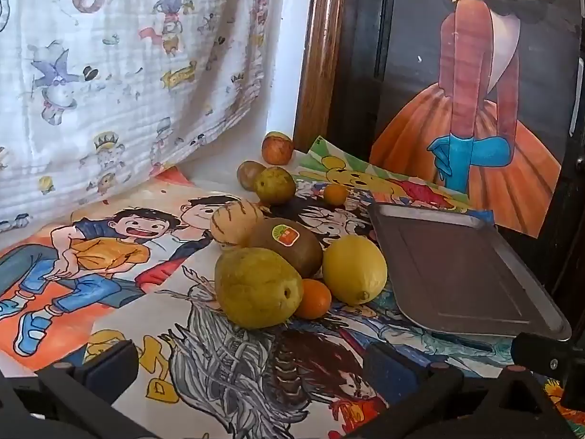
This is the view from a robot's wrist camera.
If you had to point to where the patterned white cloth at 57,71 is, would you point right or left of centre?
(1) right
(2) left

2

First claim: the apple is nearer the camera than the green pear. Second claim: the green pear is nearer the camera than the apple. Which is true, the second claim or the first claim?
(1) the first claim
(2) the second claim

2

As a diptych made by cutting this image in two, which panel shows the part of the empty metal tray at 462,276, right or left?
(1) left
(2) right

2

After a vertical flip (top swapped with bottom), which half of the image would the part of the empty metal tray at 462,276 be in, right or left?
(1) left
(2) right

2

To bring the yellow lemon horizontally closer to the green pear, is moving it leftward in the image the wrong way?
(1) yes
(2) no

2

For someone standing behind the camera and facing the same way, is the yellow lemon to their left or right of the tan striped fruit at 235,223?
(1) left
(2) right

2

